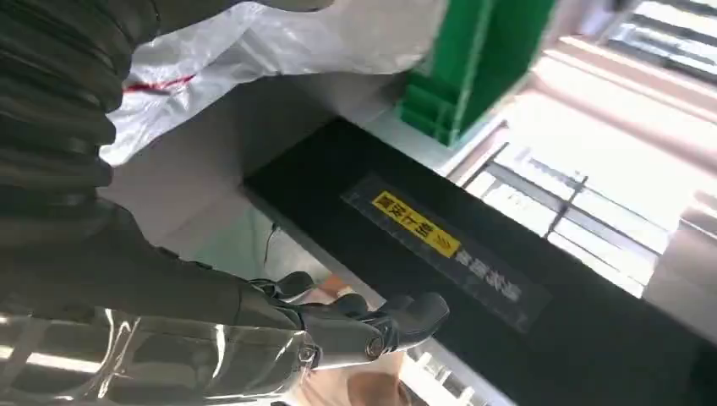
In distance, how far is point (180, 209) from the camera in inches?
14.27

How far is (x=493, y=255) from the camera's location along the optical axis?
340 millimetres

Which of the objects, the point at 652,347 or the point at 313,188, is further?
the point at 313,188

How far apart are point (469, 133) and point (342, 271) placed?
14.32 inches

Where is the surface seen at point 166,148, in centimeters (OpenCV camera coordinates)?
(-16.4, -4.9, 31.0)

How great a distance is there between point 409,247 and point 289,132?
0.189 meters

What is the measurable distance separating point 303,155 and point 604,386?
350 mm

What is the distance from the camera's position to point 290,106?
39.4 centimetres

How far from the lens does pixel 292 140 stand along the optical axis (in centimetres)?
42.6

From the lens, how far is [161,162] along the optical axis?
31.4 cm

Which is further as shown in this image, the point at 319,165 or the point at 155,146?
the point at 319,165

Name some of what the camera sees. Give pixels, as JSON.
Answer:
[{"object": "parcel", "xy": [280, 42]}]

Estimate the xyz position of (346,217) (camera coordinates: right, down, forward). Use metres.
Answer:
(-0.013, 0.012, 0.370)

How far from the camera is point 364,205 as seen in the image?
37.7cm

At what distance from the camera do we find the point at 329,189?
391 mm

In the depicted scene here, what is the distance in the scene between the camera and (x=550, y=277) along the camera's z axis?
1.068ft

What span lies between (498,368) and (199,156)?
0.317 metres
